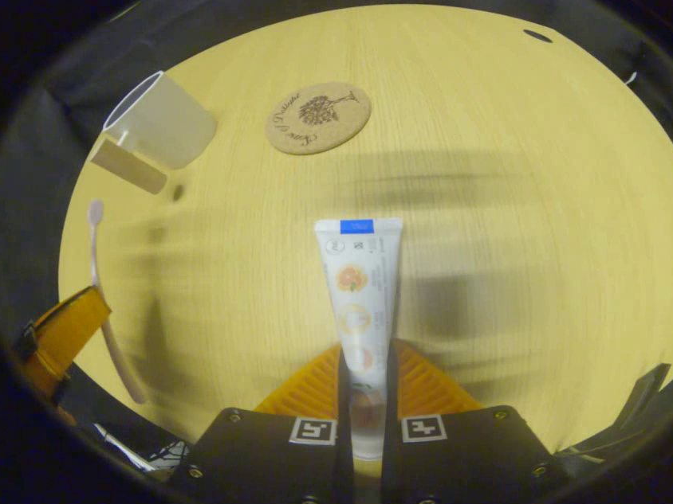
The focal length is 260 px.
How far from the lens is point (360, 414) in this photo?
0.409 ft

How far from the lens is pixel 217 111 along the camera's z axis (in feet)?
0.777

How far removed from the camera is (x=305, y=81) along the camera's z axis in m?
0.209

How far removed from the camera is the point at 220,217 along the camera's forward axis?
192 mm

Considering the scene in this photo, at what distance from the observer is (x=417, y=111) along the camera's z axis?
0.166 metres

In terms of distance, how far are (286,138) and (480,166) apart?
150 mm

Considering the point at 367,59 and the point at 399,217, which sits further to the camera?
the point at 367,59

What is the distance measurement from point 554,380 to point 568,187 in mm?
155

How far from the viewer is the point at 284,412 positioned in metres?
0.084

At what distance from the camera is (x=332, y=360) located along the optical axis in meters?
0.129

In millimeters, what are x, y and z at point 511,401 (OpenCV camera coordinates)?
(107, 111, 108)

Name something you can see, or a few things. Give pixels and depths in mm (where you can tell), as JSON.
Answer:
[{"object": "cup", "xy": [158, 121]}, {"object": "white toothpaste tube", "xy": [360, 290]}, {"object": "coaster", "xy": [317, 117], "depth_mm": 185}]

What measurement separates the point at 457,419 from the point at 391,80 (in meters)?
0.270

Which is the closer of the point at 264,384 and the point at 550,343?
the point at 550,343

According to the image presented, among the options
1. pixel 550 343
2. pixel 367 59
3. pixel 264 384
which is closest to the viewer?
pixel 550 343

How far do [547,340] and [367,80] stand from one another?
27.9 cm

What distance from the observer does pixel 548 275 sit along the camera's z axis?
11.9 cm

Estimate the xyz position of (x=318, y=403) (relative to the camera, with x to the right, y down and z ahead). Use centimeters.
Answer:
(-1.0, 7.2, 9.1)
